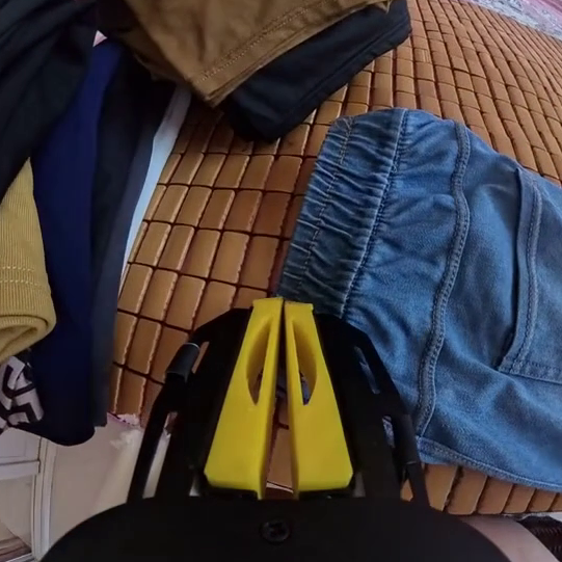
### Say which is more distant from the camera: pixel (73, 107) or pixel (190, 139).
pixel (190, 139)

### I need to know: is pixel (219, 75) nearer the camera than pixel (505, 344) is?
nope

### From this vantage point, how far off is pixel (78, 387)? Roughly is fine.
0.16 m

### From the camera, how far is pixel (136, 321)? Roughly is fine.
0.23 m

